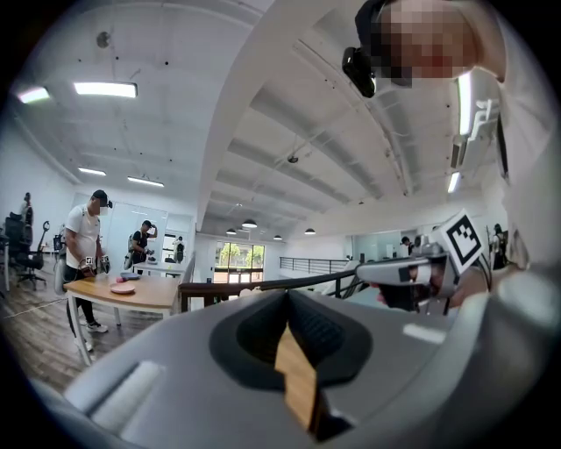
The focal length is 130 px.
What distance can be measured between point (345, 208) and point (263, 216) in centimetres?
424.9

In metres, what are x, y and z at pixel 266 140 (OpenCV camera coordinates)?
(-0.430, -2.017, 2.890)

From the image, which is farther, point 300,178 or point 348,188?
point 348,188

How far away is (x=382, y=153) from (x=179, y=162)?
5.808 meters

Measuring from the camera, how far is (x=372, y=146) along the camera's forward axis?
2.545m

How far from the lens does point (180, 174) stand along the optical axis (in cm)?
382.2

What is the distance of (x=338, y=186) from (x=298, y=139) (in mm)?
2826

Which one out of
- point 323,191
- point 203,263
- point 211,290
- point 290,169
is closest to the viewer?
point 211,290

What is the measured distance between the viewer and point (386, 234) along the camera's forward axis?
17.621 ft

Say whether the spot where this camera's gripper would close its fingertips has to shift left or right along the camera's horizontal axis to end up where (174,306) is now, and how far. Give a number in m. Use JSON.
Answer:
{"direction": "left", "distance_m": 0.887}

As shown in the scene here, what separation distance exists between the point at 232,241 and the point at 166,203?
3555 millimetres

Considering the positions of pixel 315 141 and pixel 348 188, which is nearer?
pixel 315 141

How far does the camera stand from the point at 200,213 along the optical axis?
3.465 metres

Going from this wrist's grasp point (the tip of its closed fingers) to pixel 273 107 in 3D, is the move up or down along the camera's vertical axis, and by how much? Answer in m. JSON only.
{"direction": "up", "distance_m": 2.180}

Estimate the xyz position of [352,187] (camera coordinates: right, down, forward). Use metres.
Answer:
(2.691, -1.441, 4.790)

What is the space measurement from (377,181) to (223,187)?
573.7 centimetres

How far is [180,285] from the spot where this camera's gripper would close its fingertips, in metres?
0.830

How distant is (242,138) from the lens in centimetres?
279.7

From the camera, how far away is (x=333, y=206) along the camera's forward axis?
6.526m

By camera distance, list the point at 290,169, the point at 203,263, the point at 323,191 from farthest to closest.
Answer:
the point at 203,263
the point at 323,191
the point at 290,169

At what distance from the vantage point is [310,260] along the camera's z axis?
21.440 ft

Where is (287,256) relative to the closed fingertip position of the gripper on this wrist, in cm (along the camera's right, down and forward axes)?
(18.0, 179.9, 718.0)

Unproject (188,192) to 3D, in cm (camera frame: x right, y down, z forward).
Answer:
(-372.3, -121.4, 442.1)

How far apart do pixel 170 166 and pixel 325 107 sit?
15.561 ft

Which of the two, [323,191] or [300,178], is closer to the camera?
[300,178]

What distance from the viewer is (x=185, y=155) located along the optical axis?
305.4 cm

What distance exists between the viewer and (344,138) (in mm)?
2523
